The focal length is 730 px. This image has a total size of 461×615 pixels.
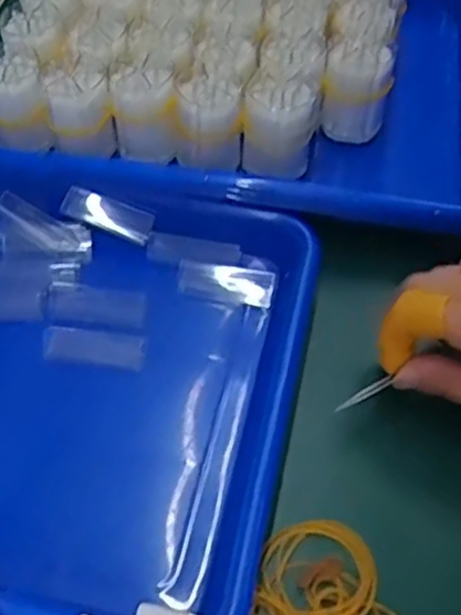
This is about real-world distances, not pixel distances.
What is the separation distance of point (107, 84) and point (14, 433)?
0.208m

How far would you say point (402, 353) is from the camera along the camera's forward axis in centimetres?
35.7

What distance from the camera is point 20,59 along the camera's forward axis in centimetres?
43.3

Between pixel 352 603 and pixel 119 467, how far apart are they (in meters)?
0.124

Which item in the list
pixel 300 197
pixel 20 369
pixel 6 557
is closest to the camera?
pixel 6 557

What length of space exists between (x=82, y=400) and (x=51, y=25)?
0.245 m

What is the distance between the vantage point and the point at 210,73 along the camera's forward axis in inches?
16.73

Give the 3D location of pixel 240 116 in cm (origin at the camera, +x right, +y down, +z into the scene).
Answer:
(0.6, -11.2, 42.7)

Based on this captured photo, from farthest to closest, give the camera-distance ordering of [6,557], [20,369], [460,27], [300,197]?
1. [460,27]
2. [300,197]
3. [20,369]
4. [6,557]

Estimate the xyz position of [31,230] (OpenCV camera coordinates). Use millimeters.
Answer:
(-119, -46, 431)

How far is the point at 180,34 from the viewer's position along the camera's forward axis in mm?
451

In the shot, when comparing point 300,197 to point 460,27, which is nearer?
point 300,197

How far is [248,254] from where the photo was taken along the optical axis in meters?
0.430

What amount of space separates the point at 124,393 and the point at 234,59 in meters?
0.210

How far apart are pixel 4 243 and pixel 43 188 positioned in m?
0.042

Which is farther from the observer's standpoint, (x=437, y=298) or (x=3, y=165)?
(x=3, y=165)

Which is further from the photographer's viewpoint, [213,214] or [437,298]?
[213,214]

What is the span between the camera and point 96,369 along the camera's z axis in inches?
15.28

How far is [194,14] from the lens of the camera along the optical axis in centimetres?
46.3

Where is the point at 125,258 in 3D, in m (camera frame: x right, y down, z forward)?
(-0.063, -0.029, 0.433)

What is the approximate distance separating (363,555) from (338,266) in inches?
6.68

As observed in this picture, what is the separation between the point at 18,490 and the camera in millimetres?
351

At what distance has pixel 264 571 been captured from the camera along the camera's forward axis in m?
0.336
